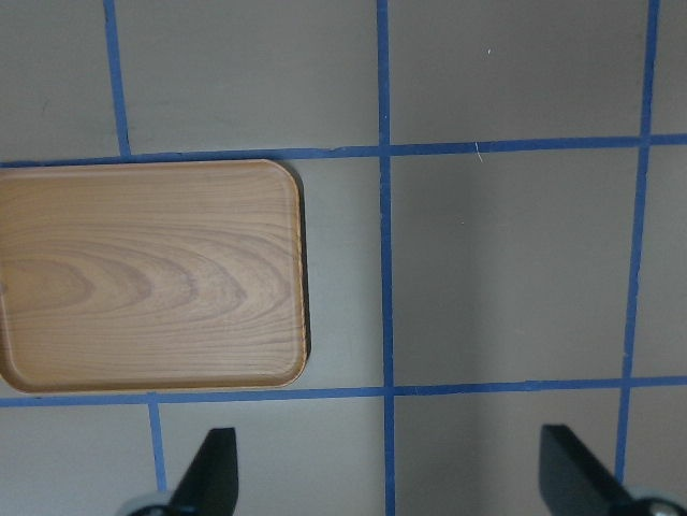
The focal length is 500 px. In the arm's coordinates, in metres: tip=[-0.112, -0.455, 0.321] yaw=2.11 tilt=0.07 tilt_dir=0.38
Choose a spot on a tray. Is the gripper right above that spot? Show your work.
Tray: at (151, 276)
Going straight down, the gripper lands at: (362, 261)
Offset right in the picture ≈ -0.205 m
Offset up in the picture ≈ -0.013 m
Picture right, in the arm's axes = (cos(yaw), sin(yaw)) = (cos(2.11), sin(2.11)) = (-0.513, 0.858)
Picture up, in the arm's axes = (-sin(yaw), cos(yaw)) = (-0.858, -0.513)
Move = offset right × picture right + offset up × picture up = -0.205 × (-0.513, 0.858) + (-0.013) × (-0.858, -0.513) = (0.116, -0.169) m
Goal = tip + move = (-0.112, -0.455) + (0.116, -0.169) = (0.004, -0.624) m
Distance to move = √(0.116² + (-0.169)²) = 0.205 m
Lined up (within 0.02 m)? 0.205 ≥ 0.02, so no
